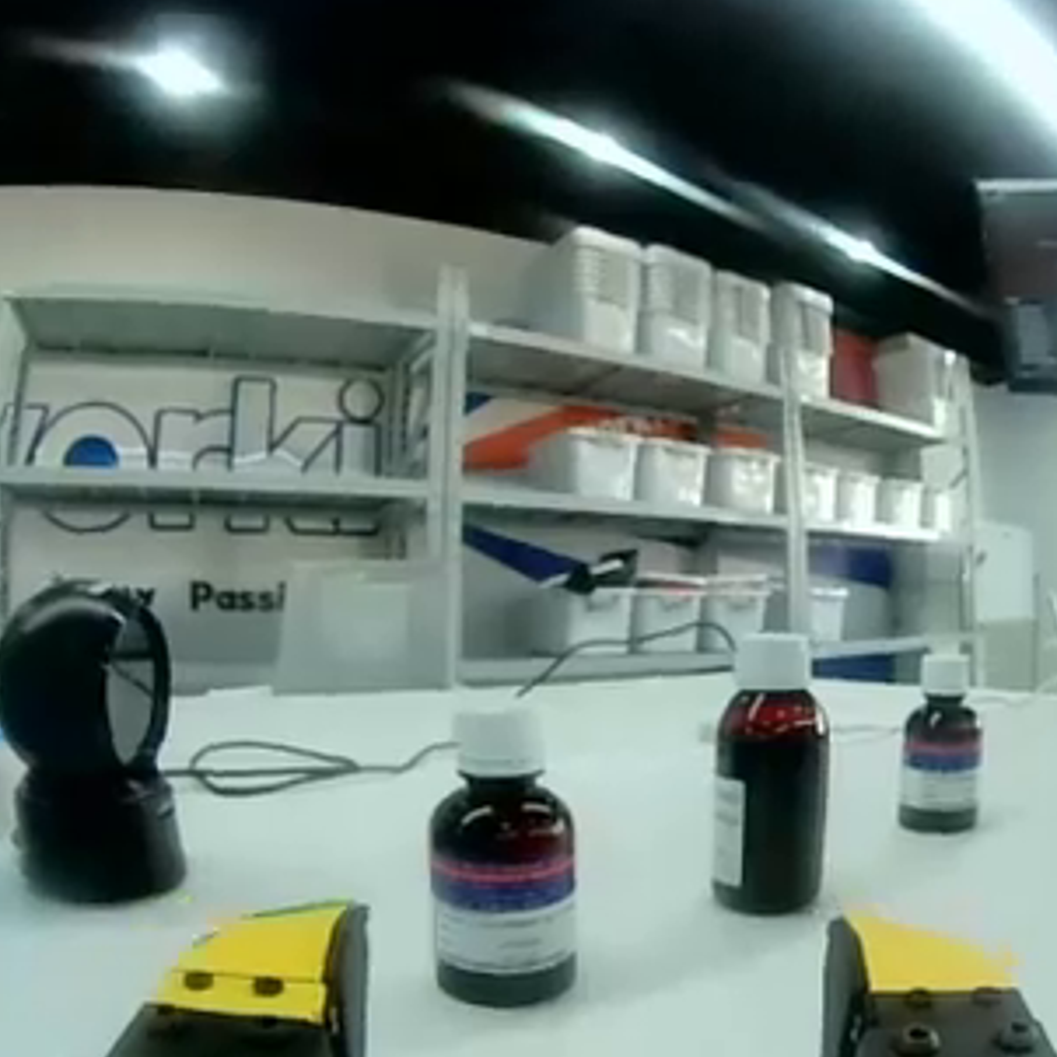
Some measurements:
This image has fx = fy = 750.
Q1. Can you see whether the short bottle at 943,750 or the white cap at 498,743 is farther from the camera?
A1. short bottle

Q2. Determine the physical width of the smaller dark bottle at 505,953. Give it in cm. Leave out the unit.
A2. 4.6

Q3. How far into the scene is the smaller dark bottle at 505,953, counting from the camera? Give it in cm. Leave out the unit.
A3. 22.8

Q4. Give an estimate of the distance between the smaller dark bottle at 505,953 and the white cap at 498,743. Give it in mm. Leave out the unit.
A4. 70

